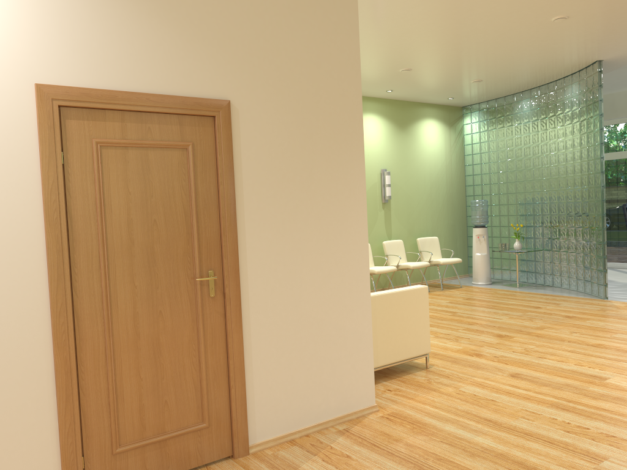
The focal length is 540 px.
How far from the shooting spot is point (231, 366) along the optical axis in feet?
10.5

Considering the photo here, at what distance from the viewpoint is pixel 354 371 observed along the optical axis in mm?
3767

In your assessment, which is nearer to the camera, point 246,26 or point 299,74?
point 246,26

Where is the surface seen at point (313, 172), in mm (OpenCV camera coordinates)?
(-2, -406, 3551)

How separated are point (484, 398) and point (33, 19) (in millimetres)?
3724

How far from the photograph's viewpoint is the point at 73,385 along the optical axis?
2.69 metres

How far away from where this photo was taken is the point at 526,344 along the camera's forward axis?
5.48 meters

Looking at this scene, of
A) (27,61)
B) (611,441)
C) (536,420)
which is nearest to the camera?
(27,61)

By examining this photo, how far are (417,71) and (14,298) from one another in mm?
6447

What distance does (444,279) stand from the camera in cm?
1038

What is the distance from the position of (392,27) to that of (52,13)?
3.91m

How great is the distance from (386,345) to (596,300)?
15.1 ft

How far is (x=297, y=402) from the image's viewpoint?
138 inches

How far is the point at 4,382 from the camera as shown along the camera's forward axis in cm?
253

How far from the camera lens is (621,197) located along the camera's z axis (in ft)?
35.7

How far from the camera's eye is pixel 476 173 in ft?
34.3

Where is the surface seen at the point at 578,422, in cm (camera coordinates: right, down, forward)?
(172, 121, 351)

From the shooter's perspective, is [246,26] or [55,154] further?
[246,26]

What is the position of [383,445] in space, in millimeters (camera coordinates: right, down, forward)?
(427, 1285, 3308)

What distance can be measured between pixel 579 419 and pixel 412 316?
1528 mm

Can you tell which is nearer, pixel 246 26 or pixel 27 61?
pixel 27 61

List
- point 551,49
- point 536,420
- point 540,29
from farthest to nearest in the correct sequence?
point 551,49 → point 540,29 → point 536,420

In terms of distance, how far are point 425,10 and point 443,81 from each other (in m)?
3.22
